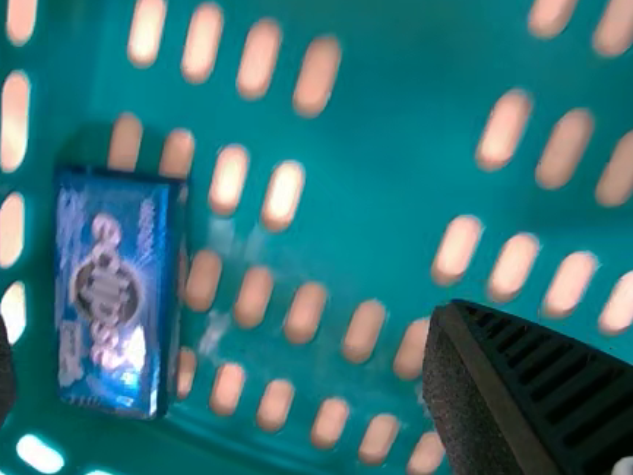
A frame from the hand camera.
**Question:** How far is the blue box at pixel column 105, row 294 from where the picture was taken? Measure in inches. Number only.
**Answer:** 6.7

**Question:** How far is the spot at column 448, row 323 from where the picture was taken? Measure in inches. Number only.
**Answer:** 4.5

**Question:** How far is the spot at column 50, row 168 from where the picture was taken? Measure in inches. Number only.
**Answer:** 6.6

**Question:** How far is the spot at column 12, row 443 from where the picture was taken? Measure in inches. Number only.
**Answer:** 6.8

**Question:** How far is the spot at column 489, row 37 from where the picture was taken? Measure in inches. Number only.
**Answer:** 6.6

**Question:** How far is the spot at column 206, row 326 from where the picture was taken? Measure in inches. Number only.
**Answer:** 7.7

